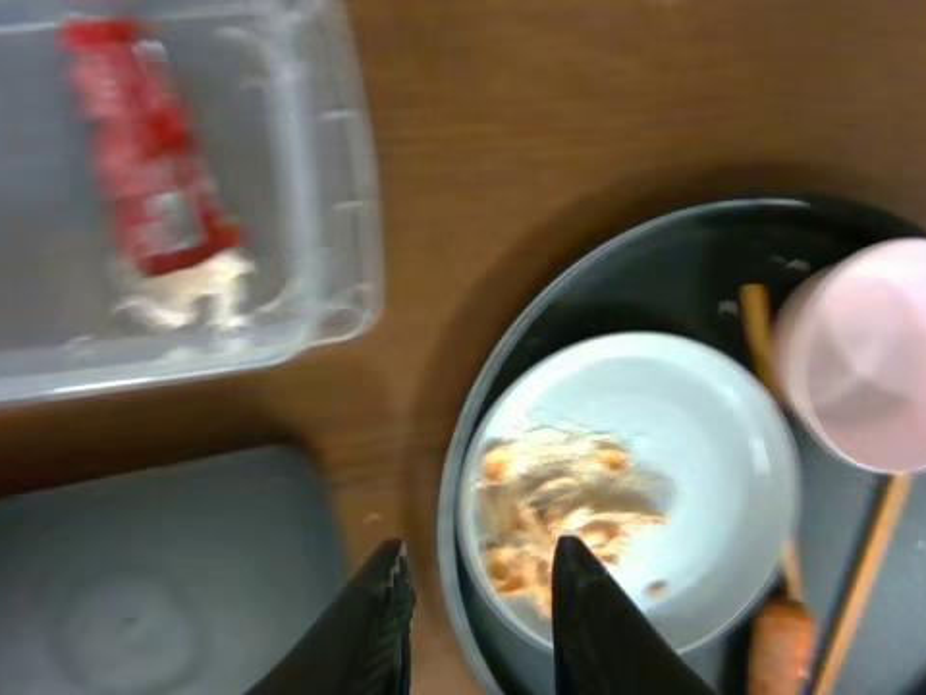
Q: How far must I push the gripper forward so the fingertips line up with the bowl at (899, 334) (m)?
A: 0.257 metres
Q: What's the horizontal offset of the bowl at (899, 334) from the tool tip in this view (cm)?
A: 23.9 centimetres to the right
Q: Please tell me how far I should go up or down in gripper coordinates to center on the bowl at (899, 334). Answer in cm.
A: 7.9 centimetres down
